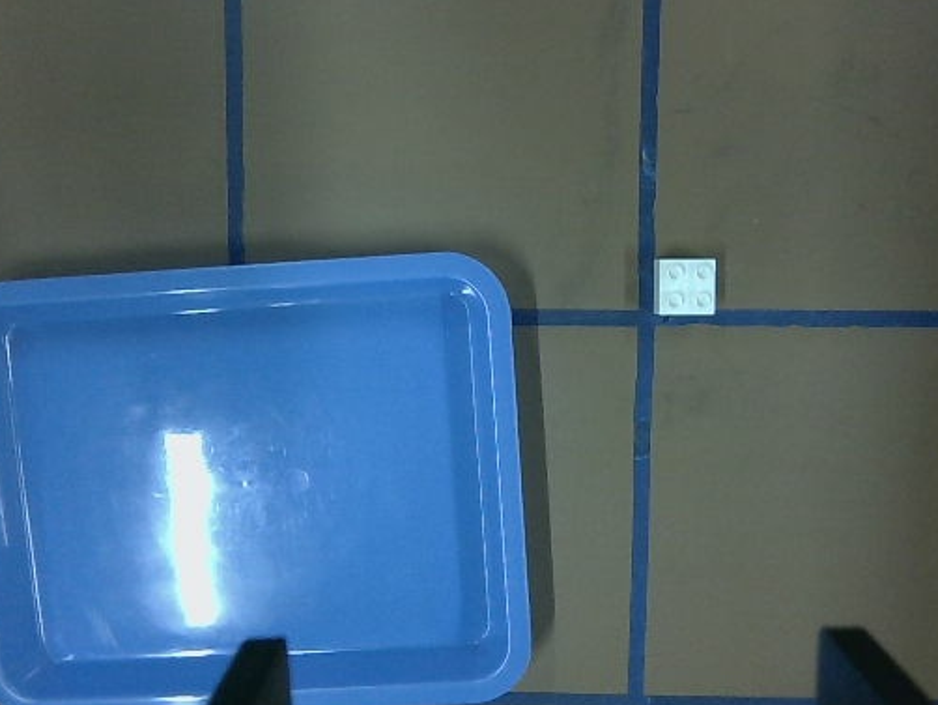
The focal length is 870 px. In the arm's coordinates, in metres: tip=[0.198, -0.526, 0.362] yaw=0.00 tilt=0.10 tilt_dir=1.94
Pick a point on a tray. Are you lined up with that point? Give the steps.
Tray: at (238, 487)
Going straight down, the gripper lands at: (528, 420)
Offset right in the image: about -0.180 m
Offset up in the image: about -0.038 m
Image right, in the arm's axes = (cos(yaw), sin(yaw)) = (cos(0.00), sin(0.00)) = (1.000, 0.000)
Image up, in the arm's axes = (-sin(yaw), cos(yaw)) = (0.000, 1.000)
Move = offset right * image right + offset up * image up = -0.180 * (1.000, 0.000) + (-0.038) * (0.000, 1.000) = (-0.180, -0.038) m
Target = tip + move = (0.198, -0.526) + (-0.180, -0.038) = (0.018, -0.564) m
Length of the move = sqrt((-0.180)^2 + (-0.038)^2) = 0.184 m
Lined up (within 0.02 m)? 0.184 >= 0.02, so no
